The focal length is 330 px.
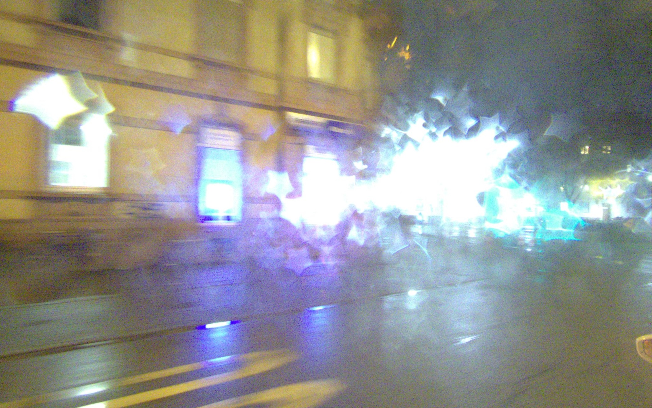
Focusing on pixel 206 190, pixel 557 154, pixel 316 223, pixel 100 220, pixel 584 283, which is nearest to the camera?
pixel 584 283

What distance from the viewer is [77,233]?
7693 mm

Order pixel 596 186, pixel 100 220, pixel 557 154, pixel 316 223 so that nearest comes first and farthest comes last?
pixel 100 220 → pixel 316 223 → pixel 596 186 → pixel 557 154

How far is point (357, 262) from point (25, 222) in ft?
25.9

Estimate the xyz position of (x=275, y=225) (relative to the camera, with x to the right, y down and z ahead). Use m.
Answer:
(-1.63, 0.56, 10.37)

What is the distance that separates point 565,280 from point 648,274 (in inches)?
101

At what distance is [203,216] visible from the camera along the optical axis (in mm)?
9755

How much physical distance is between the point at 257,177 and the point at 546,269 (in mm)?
8517

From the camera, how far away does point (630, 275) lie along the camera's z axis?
26.5 ft

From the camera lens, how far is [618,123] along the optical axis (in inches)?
657

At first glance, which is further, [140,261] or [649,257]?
[649,257]

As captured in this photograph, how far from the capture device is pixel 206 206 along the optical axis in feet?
32.9

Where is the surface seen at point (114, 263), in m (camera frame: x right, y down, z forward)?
(-5.18, 1.32, 8.09)

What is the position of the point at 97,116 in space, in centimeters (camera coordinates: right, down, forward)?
(-627, -235, 910)

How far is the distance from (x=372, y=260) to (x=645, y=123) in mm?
15945

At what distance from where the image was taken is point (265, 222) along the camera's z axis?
10298 millimetres

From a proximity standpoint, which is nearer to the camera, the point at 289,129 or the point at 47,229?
the point at 47,229

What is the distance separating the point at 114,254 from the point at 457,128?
30.5 feet

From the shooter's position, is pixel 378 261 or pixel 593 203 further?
pixel 593 203

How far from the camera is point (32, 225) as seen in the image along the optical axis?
24.7 ft

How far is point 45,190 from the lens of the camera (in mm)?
7629

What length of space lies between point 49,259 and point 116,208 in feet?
5.54

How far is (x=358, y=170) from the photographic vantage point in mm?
12019
